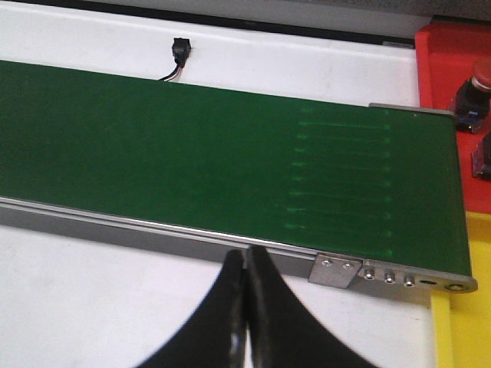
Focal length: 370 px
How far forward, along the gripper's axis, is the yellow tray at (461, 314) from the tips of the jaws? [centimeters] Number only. 15.6
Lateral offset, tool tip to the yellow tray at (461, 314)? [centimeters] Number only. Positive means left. -18.1
